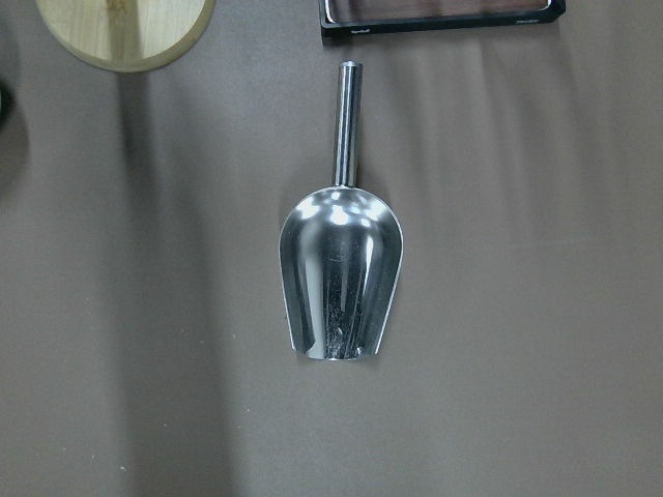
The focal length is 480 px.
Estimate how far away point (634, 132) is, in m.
0.428
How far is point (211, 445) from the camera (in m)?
0.403
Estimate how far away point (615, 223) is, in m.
0.425
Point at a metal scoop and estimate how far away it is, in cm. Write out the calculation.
Location: (342, 237)
Endpoints: (340, 66), (340, 358)
Size in the image = 358 - 66 = 292 px
Actual size ~ 23.2 cm
Distance = focal length * actual size / size in the image = 480 * 23.2 / 292 = 38.1 cm
